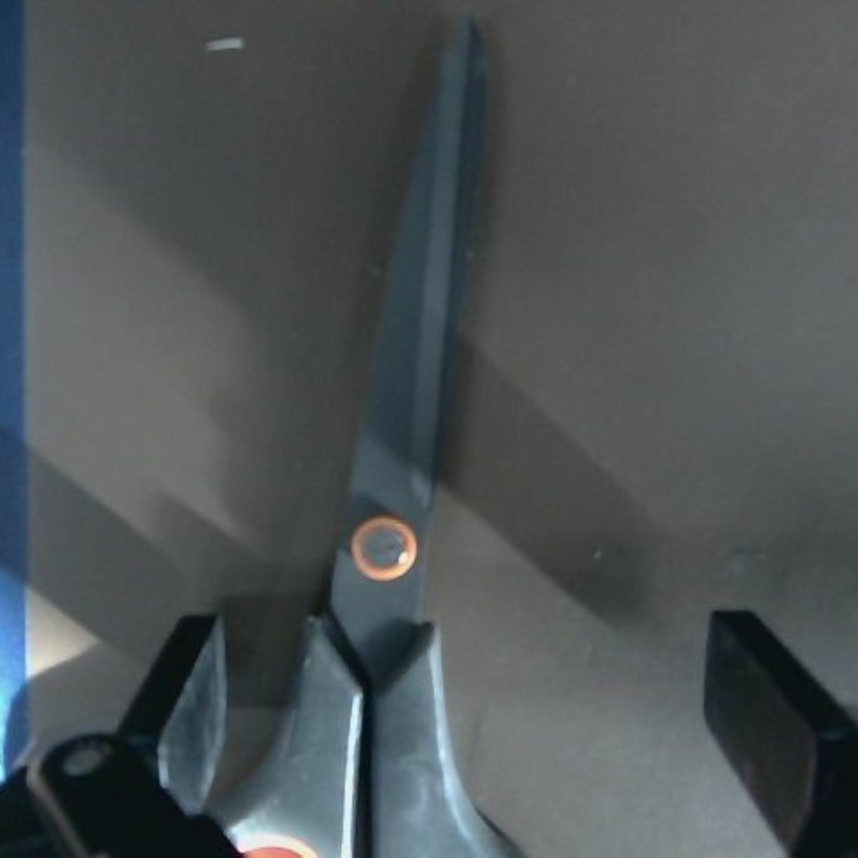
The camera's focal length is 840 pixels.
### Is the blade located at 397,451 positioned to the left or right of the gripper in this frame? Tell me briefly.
Looks like left.

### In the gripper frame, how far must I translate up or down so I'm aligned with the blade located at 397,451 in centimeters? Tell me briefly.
Jog 3.9 centimeters up.

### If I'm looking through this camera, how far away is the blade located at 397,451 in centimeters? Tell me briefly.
Looks like 13.6 centimeters.

